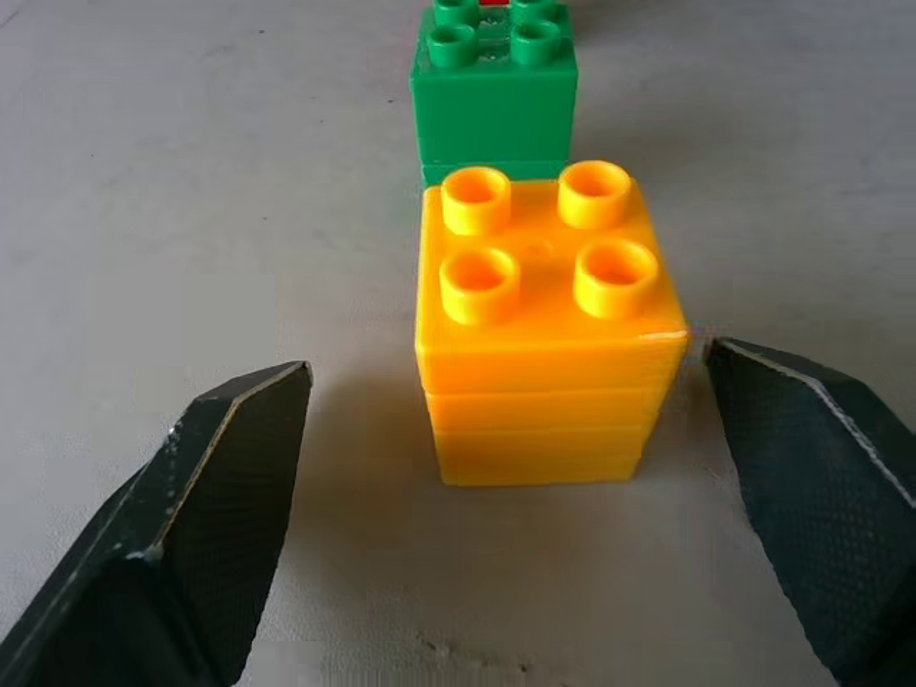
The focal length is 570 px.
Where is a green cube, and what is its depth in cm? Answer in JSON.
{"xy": [494, 78], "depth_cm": 10.3}
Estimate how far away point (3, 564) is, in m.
0.091
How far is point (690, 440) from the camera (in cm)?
9.8
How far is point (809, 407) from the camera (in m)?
0.071
